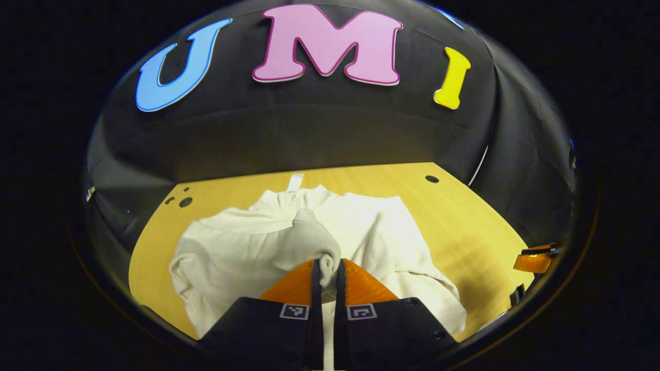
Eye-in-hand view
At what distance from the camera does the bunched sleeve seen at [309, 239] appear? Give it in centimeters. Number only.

15

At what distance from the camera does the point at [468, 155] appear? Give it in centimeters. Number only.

59

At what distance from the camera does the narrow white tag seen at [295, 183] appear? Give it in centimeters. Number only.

47

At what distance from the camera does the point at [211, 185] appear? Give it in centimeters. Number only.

47

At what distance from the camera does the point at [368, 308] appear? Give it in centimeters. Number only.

6

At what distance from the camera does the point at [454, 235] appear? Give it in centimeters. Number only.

28

